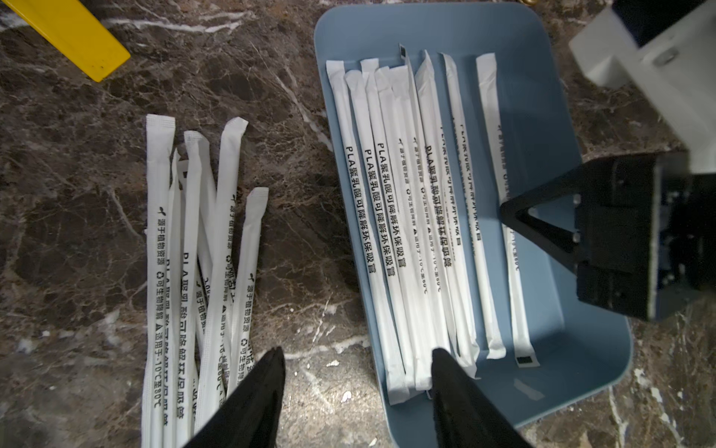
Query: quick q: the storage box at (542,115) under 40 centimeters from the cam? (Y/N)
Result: Y
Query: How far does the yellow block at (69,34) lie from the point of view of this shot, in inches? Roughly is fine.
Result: I'd say 6 inches.
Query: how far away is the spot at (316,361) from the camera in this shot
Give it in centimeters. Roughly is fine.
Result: That's 17 centimeters.
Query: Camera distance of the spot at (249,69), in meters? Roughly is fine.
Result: I'd say 0.19 meters.
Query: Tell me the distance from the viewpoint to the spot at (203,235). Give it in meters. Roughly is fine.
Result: Its depth is about 0.16 meters.
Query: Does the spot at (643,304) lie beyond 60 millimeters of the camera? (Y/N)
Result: Y
